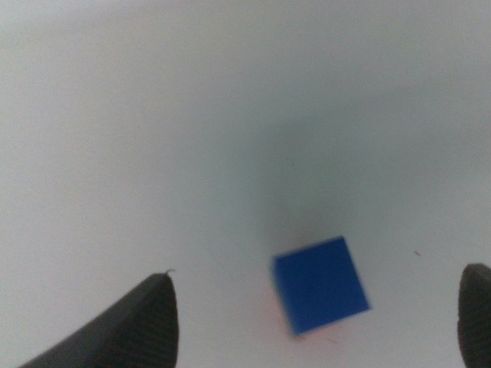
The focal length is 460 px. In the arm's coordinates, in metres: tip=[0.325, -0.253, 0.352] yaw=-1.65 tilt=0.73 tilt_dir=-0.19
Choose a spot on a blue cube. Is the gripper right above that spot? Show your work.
Blue cube: pixel (321, 286)
Spot straight below the gripper: (282, 338)
Gap right in the image ≈ 0.021 m
Gap up in the image ≈ 0.026 m
Image right, in the arm's axes = (cos(yaw), sin(yaw)) = (cos(-1.65), sin(-1.65)) = (-0.079, -0.997)
Image up, in the arm's axes = (-sin(yaw), cos(yaw)) = (0.997, -0.079)
Move = gap right × image right + gap up × image up = 0.021 × (-0.079, -0.997) + 0.026 × (0.997, -0.079) = (0.024, -0.023) m
Goal = tip + move = (0.325, -0.253) + (0.024, -0.023) = (0.349, -0.276) m
Distance to move = √(0.024² + (-0.023)²) = 0.033 m
Lined up (within 0.02 m)? 0.033 ≥ 0.02, so no
